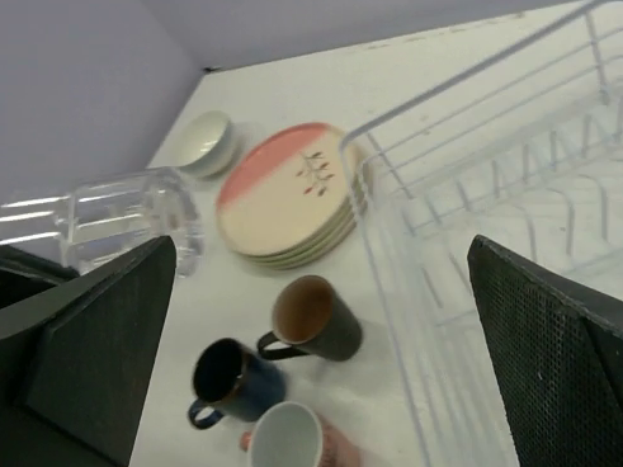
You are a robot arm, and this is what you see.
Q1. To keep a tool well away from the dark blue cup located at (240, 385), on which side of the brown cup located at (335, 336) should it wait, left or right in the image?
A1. right

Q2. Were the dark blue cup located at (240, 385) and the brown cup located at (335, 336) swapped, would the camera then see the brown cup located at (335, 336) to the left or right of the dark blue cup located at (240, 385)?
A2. left

